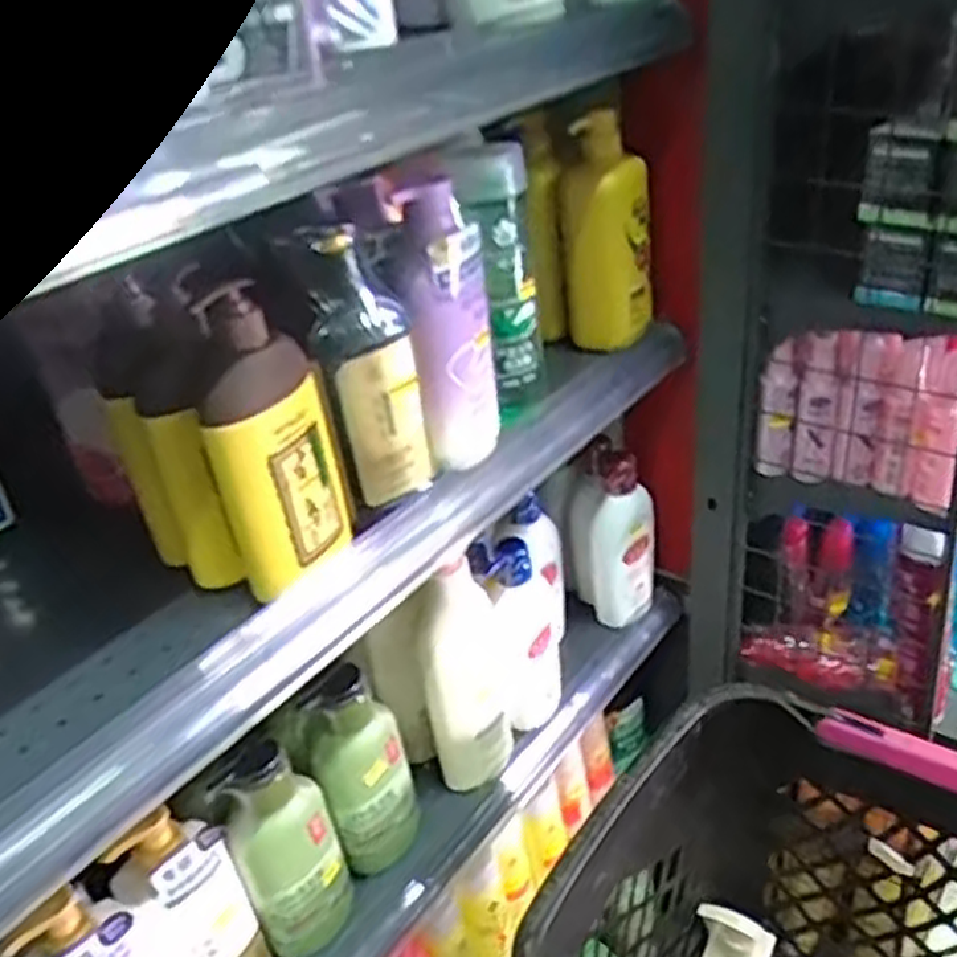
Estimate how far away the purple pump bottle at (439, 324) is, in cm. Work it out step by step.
Opposite edges: (426, 181), (465, 469)
Actual size ~ 21.1 cm
Apparent size = sqrt((465 - 426)**2 + (469 - 181)**2) = 291 px
Focal length ~ 970 px
Depth = focal length * actual size / apparent size = 970 * 21.1 / 291 = 70.3 cm
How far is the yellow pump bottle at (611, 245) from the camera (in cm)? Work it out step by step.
Opposite edges: (598, 108), (613, 351)
Actual size ~ 21.4 cm
Apparent size = sqrt((613 - 598)**2 + (351 - 108)**2) = 243 px
Depth = focal length * actual size / apparent size = 970 * 21.4 / 243 = 85.4 cm
